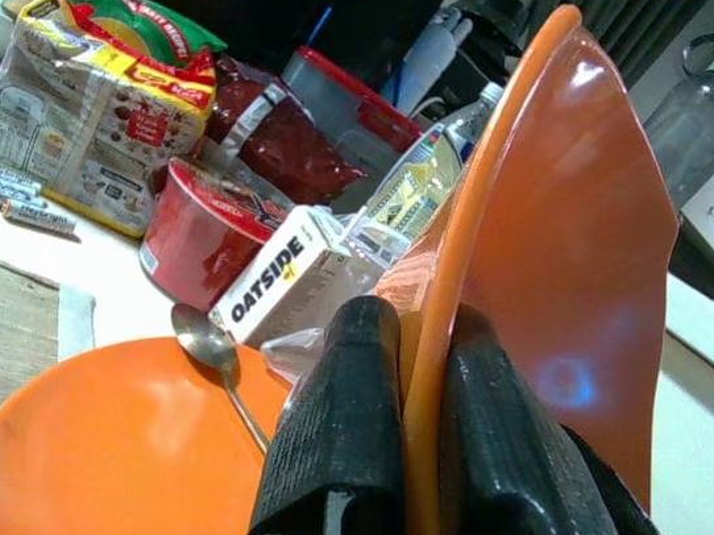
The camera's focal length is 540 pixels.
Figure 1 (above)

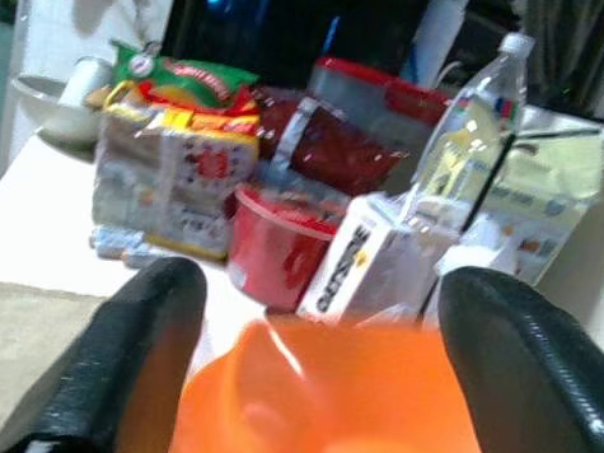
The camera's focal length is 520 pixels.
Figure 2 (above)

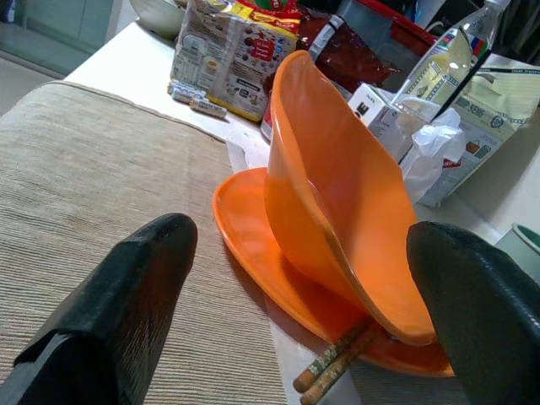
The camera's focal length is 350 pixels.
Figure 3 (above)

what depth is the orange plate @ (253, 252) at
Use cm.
~21.8 centimetres
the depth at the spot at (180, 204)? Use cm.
~24.8 centimetres
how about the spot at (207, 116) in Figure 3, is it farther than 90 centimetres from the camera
nope
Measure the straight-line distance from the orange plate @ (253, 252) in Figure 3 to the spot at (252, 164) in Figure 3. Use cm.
~16.9 centimetres
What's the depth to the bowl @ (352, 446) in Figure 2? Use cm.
~28.2 centimetres
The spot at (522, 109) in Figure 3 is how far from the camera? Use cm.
~45.7 centimetres
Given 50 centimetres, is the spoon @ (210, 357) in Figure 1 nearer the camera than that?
yep
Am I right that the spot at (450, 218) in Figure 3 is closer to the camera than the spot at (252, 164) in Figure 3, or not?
nope
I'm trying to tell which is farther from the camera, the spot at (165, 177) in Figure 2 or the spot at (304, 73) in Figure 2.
the spot at (304, 73) in Figure 2
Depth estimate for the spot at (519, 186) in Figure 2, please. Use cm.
~48.2 centimetres
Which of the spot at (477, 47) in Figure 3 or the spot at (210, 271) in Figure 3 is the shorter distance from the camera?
the spot at (210, 271) in Figure 3
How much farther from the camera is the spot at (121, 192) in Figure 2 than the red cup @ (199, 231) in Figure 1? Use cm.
8.4 centimetres
